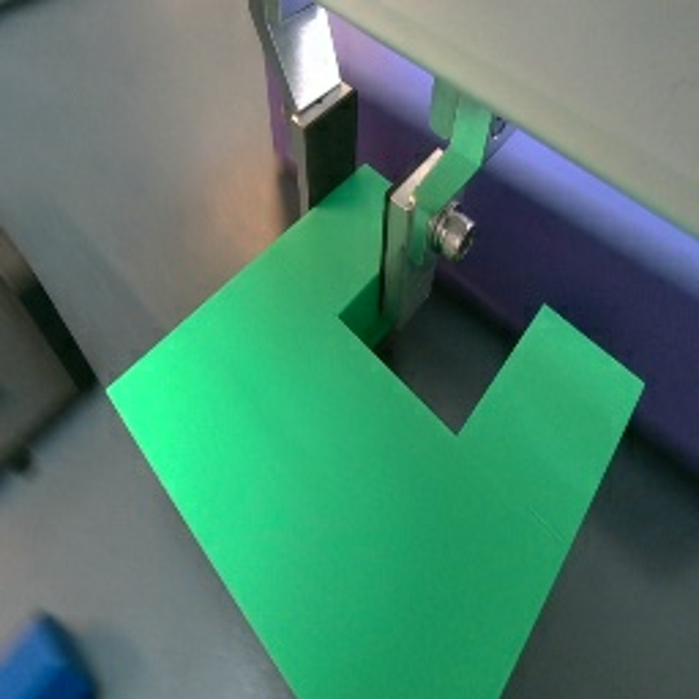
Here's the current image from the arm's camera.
What's the distance to the spot at [345, 184] from the camera position? -> 15.8cm
How far into the scene is the spot at [435, 492], counting from the camera? -> 10.8cm
Looking at this photo, what's the depth of the spot at [664, 588]? -> 13.3cm
Tell me how far into the scene the spot at [34, 137] sits, measured from the camera. -> 23.4cm
which is deeper the spot at [268, 285] or the spot at [69, 173] -> the spot at [69, 173]
does the camera sit more than 30cm from the spot at [219, 148]
True or false? -> false
dist the spot at [268, 285] to the spot at [664, 588]? -> 14.5cm
